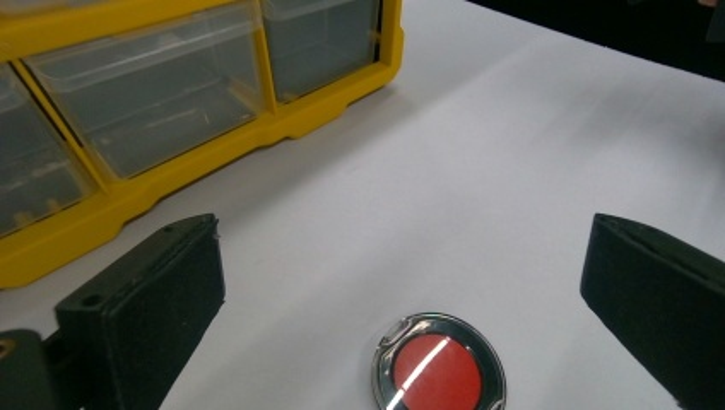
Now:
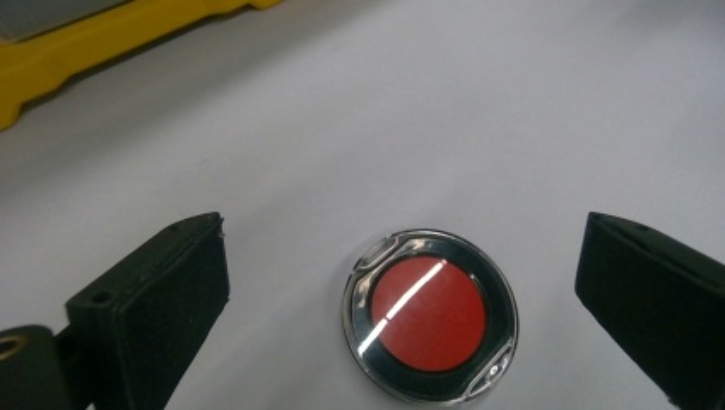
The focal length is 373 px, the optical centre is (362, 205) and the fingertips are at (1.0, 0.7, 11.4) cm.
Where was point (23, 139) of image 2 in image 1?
[119, 246]
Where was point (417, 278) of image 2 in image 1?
[428, 352]
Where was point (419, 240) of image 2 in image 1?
[427, 321]
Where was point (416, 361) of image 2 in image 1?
out of view
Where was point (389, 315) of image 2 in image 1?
[408, 380]
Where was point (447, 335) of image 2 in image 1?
[452, 396]
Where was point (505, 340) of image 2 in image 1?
[496, 399]
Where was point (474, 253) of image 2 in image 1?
[470, 331]
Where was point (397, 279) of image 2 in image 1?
[412, 352]
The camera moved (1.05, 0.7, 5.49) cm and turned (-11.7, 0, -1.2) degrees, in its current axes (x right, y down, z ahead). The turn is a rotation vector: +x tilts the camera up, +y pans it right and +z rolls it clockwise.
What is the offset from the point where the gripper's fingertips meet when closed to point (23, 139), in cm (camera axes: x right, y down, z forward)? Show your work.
In image 1: (119, 246)
Lens distortion: small
With the camera's turn undone = (119, 246) rotated by (11.7, 0, 1.2) degrees = (119, 164)
Shift in x = 119 − 23 = 96 px
Pixels from centre = 119 − 362 = -243 px
Depth = (focal length × move right − pixels from centre × move ahead) ÷ shift = (373 × 1.05 − (-243) × 5.49) ÷ 96 = (391.65 − (-1334.07)) ÷ 96 = 1725.72 ÷ 96 = 18.0 cm
Right of the camera ≈ -16.6 cm
Down from the camera ≈ -3.2 cm
Offset = (right, down, depth) − fingertips = (-16.6, -3.2, 18.0) − (1.0, 0.7, 11.4) = (-17.6, -3.9, 6.6) cm
Would the fingertips close on that exact spot? no
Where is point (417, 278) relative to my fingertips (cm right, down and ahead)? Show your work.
In image 1: (428, 352)
Lens distortion: small
With the camera's turn undone = (428, 352) rotated by (11.7, 0, 1.2) degrees = (422, 271)
Shift in y = 271 − 278 = -7 px, too small to triangulate
Depth by eye ≈ 13.8 cm
Right of the camera = (x − centre x) × depth ÷ focal length = (417 − 362) × 13.8 ÷ 373 = 2.0 cm
Down from the camera = (y − centre y) × depth ÷ focal length = (278 − 205) × 13.8 ÷ 373 = 2.7 cm
Offset = (right, down, depth) − fingertips = (2.0, 2.7, 13.8) − (1.0, 0.7, 11.4) = (1.0, 2.0, 2.4) cm
Would the fingertips close on that exact spot? no
